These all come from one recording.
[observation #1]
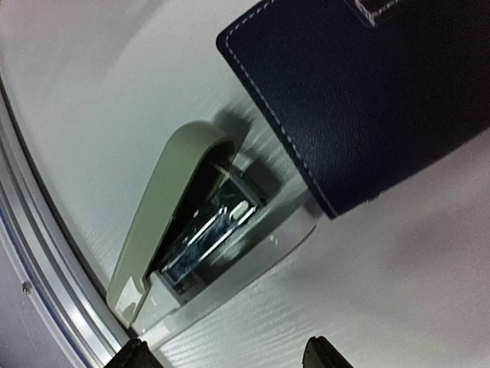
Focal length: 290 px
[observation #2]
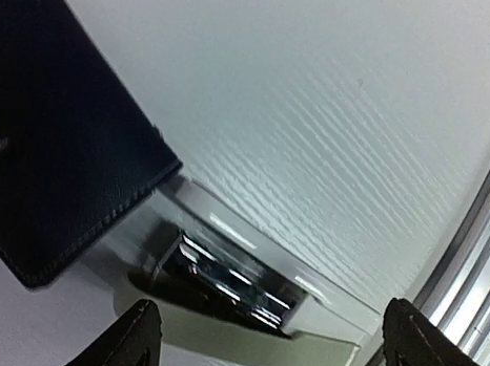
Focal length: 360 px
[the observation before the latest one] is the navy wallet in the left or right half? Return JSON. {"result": "right"}
